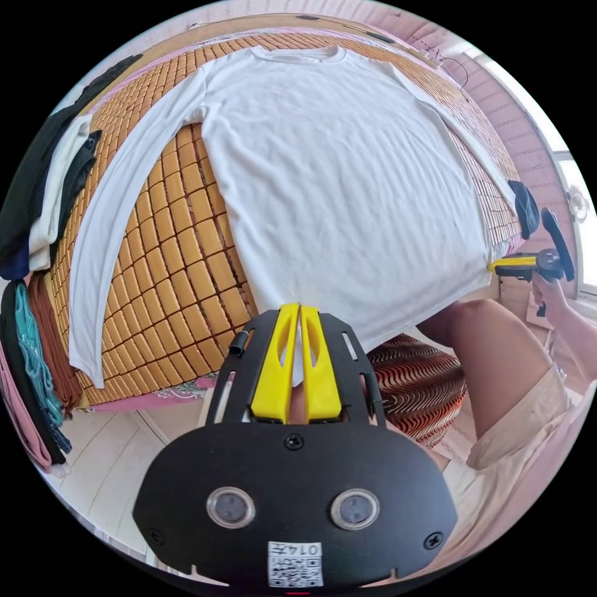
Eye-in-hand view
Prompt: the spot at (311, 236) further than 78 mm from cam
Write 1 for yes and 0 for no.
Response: 1

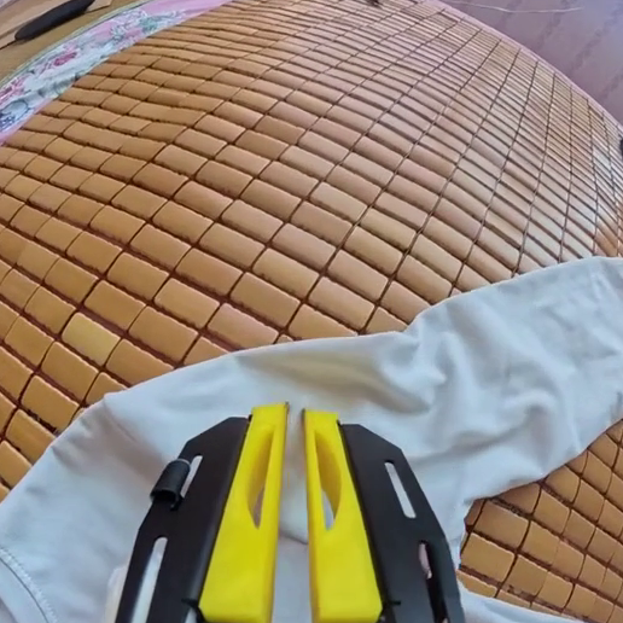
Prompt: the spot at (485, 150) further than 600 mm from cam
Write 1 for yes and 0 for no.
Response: 0

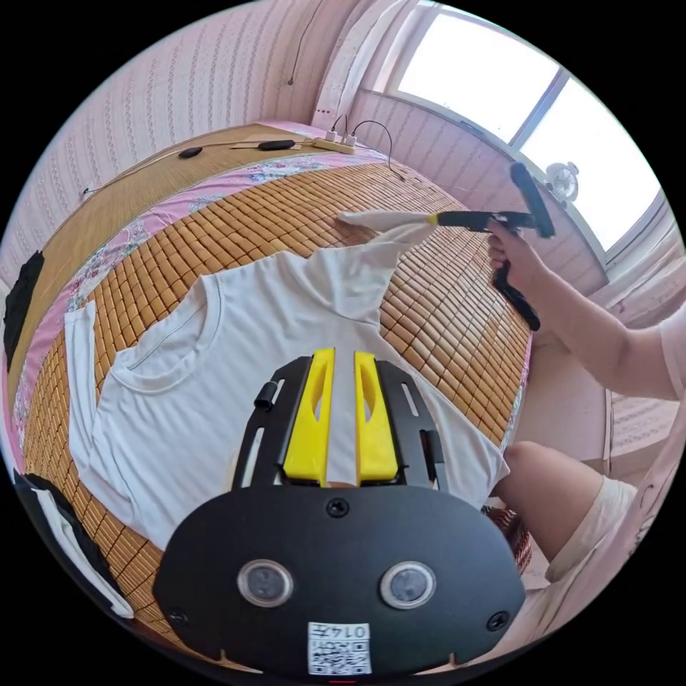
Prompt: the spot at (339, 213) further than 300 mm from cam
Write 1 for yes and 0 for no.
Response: 1

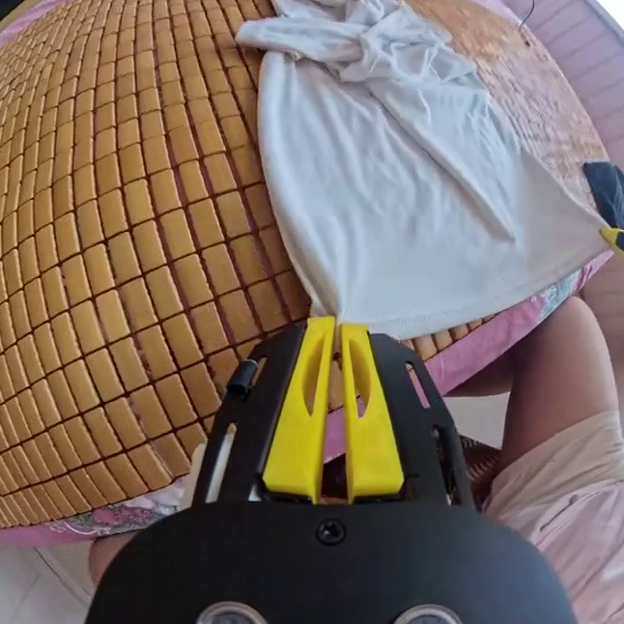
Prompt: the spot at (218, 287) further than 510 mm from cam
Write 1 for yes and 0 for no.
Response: 0

